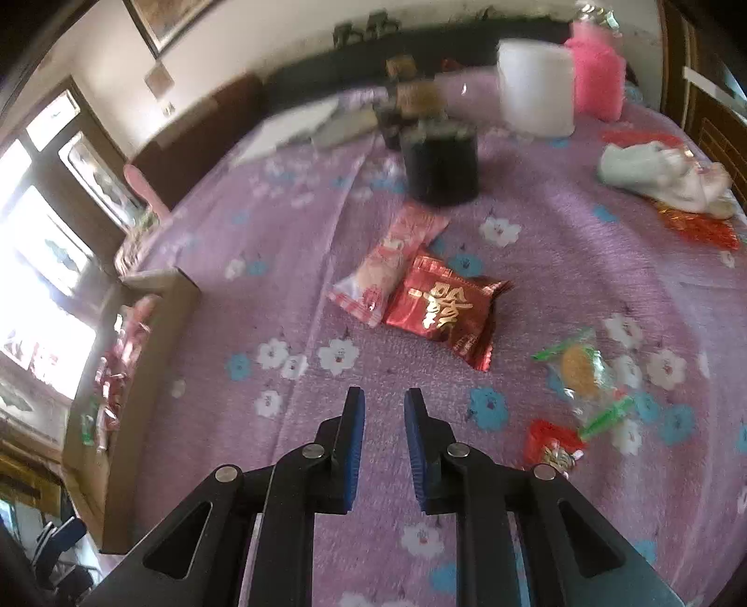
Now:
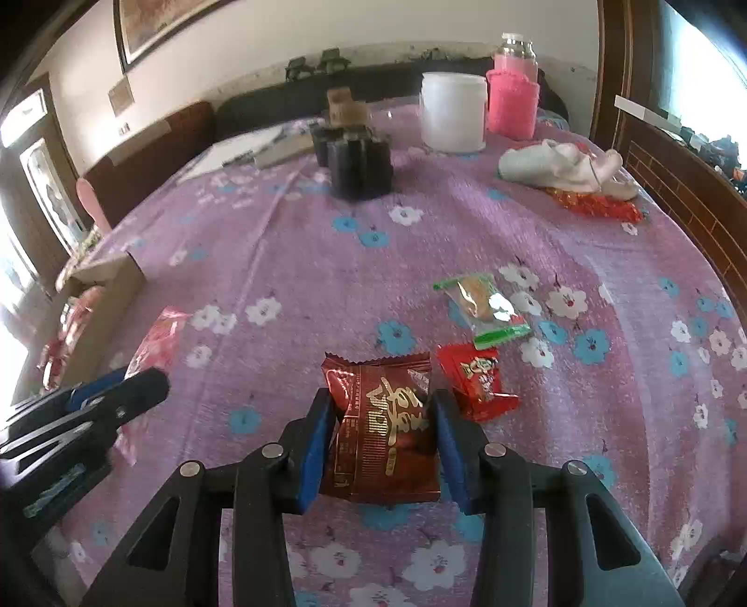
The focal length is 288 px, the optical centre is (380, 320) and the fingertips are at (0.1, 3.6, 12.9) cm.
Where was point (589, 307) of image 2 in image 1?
[686, 379]
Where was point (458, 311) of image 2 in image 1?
[559, 384]
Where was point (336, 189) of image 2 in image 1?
[413, 188]
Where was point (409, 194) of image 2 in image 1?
[501, 199]
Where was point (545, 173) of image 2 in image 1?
[650, 183]
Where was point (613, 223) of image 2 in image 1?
[713, 251]
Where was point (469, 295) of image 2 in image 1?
[574, 371]
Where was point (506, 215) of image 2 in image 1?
[615, 243]
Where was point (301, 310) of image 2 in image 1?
[382, 360]
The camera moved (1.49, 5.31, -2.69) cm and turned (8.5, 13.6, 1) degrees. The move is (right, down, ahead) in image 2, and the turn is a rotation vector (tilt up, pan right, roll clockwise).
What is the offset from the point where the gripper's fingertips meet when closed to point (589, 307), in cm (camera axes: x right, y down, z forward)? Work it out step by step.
In image 1: (686, 379)
Lens distortion: too large to triangulate
Estimated depth ~ 14.8 cm
Right of the camera ~ 13.3 cm
Down from the camera ~ -0.8 cm
From the fingertips = (right, down, depth) - fingertips = (13.3, -0.8, 14.8) - (0.1, 3.6, 12.9) = (13.2, -4.4, 1.9) cm
Between the fingers? no
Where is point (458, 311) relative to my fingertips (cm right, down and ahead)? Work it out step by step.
In image 1: (559, 384)
Lens distortion: significant, but it mostly cancels in the depth
Without the rotation = (559, 384) rotated by (-8.5, -13.6, -1) degrees = (481, 419)
Shift in y = 419 - 311 = 108 px
Pixels from centre = 419 - 320 = 99 px
Depth = (focal length * move down - pixels from centre * move ahead) / shift = (288 * 5.31 - 99 * (-2.69)) / 108 = (1529.28 - (-266.31)) / 108 = 1795.59 / 108 = 16.6 cm
Right of the camera = (x - centre x) * depth / focal length = (458 - 380) * 16.6 / 288 = 4.5 cm
Down from the camera = (y - centre y) * depth / focal length = (311 - 320) * 16.6 / 288 = -0.5 cm
From the fingertips = (right, down, depth) - fingertips = (4.5, -0.5, 16.6) - (0.1, 3.6, 12.9) = (4.4, -4.1, 3.7) cm
Between the fingers? no
